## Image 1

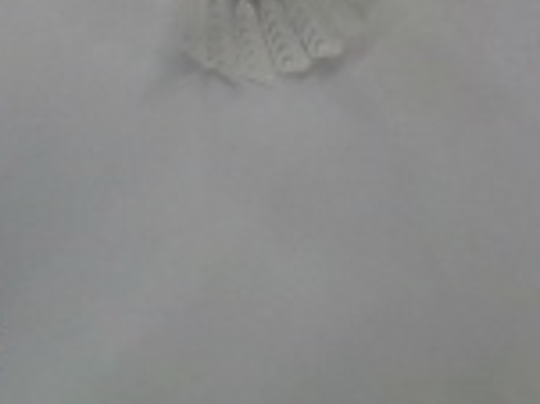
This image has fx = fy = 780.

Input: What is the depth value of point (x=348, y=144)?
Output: Around 10 in.
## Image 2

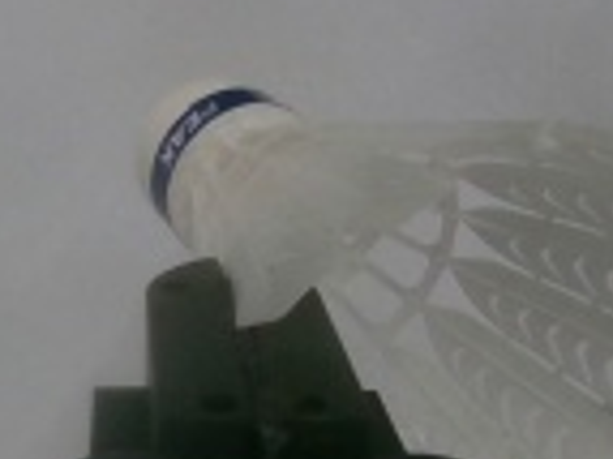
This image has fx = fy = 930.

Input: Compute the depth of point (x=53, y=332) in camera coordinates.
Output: Estimated at 8 in.
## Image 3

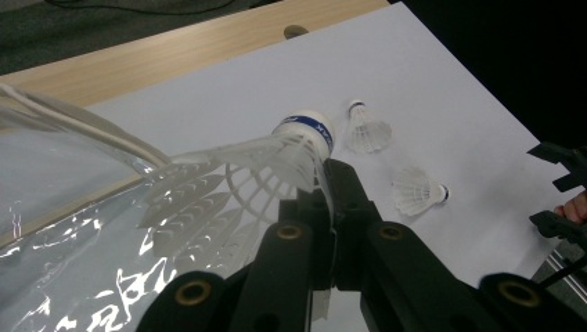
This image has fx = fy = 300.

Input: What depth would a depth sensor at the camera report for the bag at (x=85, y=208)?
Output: That's 13 in.
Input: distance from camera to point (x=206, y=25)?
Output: It's about 19 in away.
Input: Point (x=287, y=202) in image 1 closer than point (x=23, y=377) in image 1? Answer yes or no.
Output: No
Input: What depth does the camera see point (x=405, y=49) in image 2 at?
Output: Point (x=405, y=49) in image 2 sits about 12 in away.
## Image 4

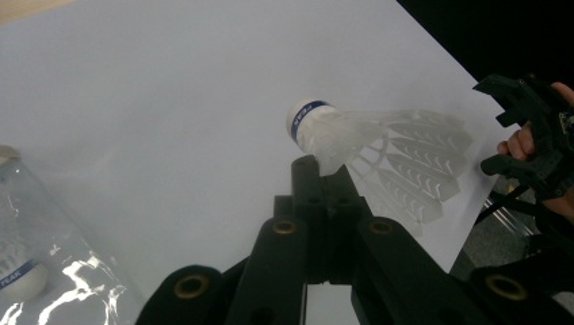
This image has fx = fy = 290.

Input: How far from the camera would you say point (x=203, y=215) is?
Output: Its depth is about 11 in.
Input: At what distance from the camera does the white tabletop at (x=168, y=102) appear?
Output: 12 in.
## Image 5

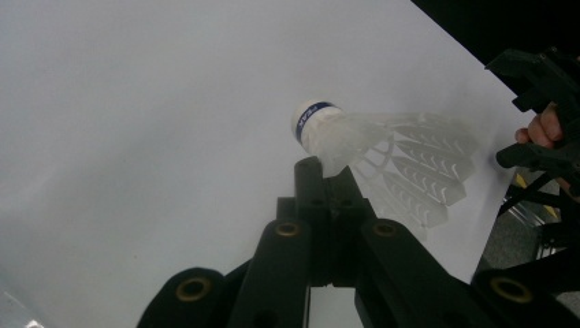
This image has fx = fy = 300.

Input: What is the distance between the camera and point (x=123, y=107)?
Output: Its depth is about 10 in.
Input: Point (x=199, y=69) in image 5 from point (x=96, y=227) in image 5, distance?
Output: roughly 7 in
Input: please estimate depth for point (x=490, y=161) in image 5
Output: 15 in.
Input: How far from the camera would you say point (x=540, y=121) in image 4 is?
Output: Around 13 in.
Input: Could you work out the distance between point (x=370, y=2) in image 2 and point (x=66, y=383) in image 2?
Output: It comes to 7 in.
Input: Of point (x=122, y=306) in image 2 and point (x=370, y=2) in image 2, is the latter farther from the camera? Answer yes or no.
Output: Yes
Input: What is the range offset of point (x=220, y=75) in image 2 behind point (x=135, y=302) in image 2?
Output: Approximately 2 in.
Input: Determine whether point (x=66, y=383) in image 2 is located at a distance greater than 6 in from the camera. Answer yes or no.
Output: Yes
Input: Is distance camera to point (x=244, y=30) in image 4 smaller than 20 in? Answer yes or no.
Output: Yes
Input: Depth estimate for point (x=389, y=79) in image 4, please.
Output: Somewhere near 17 in.
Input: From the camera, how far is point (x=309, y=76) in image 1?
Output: 10 in or so.
